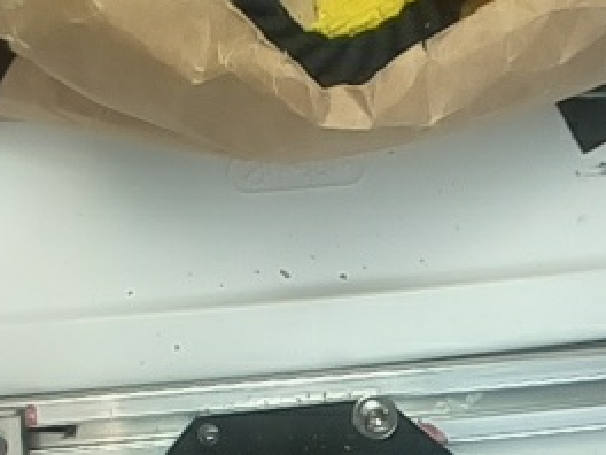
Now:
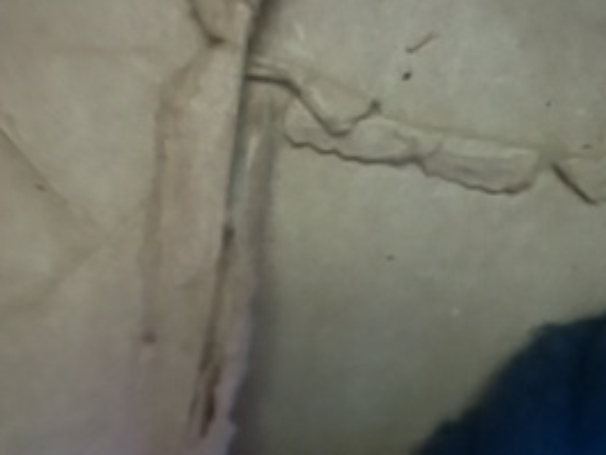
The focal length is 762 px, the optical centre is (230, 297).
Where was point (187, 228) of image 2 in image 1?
out of view
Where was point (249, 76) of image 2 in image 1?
out of view
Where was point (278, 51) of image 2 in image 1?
out of view
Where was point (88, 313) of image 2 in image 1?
out of view
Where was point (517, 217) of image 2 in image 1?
out of view
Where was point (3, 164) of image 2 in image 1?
out of view
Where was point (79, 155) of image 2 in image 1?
out of view
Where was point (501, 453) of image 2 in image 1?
out of view
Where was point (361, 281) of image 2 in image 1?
out of view
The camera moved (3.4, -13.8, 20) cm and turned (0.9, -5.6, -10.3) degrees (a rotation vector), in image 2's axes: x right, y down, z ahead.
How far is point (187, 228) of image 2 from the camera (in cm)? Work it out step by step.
Same point in image 1: out of view, so can't triangulate
Depth by eye ≈ 6.7 cm
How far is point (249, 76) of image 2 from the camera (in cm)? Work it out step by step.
Same point in image 1: out of view, so can't triangulate
Depth by eye ≈ 6.8 cm
